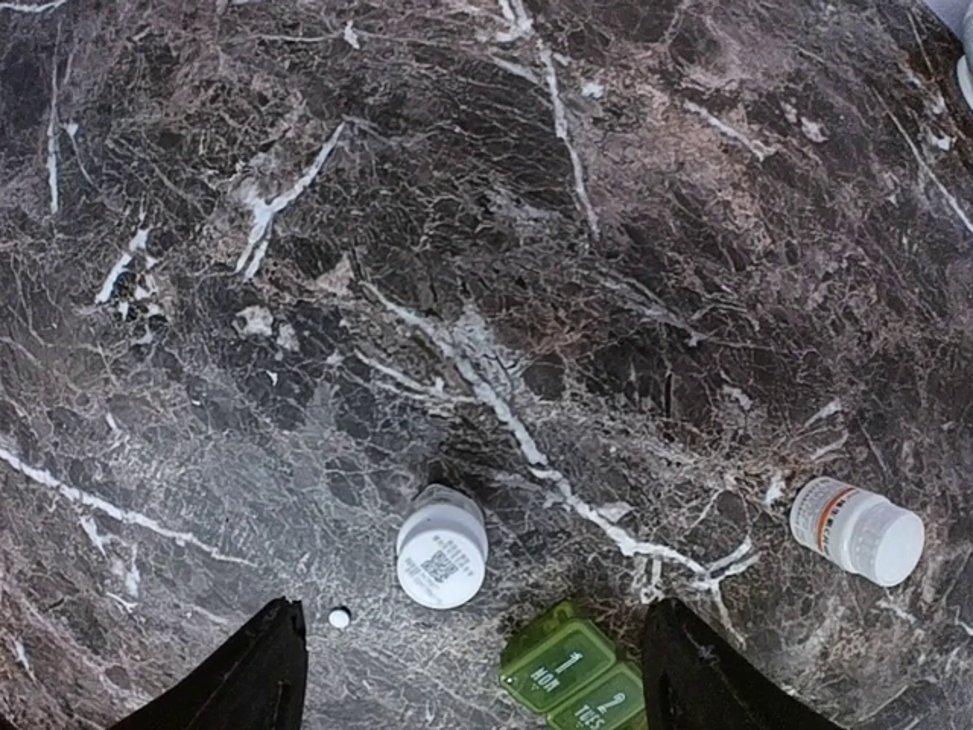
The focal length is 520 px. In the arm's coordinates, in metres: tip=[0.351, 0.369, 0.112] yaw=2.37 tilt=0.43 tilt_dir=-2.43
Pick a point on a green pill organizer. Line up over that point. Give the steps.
Green pill organizer: at (563, 669)
Where the gripper would land: (467, 546)
Gap right in the picture ≈ 0.036 m
Gap up in the picture ≈ -0.063 m
Picture right, in the arm's axes = (cos(yaw), sin(yaw)) = (cos(2.37), sin(2.37)) = (-0.717, 0.697)
Picture up, in the arm's axes = (-sin(yaw), cos(yaw)) = (-0.697, -0.717)
Move = gap right × picture right + gap up × picture up = 0.036 × (-0.717, 0.697) + (-0.063) × (-0.697, -0.717) = (0.018, 0.070) m
Target = tip + move = (0.351, 0.369) + (0.018, 0.070) = (0.369, 0.439) m
Length of the move = √(0.018² + 0.070²) = 0.072 m
Lined up already (within 0.02 m)? 0.072 ≥ 0.02, so no
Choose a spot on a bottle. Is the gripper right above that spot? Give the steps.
Bottle: at (846, 523)
Where the gripper would land: (467, 546)
Gap right in the picture ≈ 0.145 m
Gap up in the picture ≈ -0.010 m, ignoring height (the point only appears above the landing spot because of the viewpoint)
Picture right, in the arm's axes = (cos(yaw), sin(yaw)) = (cos(2.37), sin(2.37)) = (-0.717, 0.697)
Picture up, in the arm's axes = (-sin(yaw), cos(yaw)) = (-0.697, -0.717)
Move = gap right × picture right + gap up × picture up = 0.145 × (-0.717, 0.697) + (-0.010) × (-0.697, -0.717) = (-0.097, 0.108) m
Target = tip + move = (0.351, 0.369) + (-0.097, 0.108) = (0.254, 0.477) m
Length of the move = √((-0.097)² + 0.108²) = 0.145 m
Lined up (within 0.02 m)? 0.145 ≥ 0.02, so no
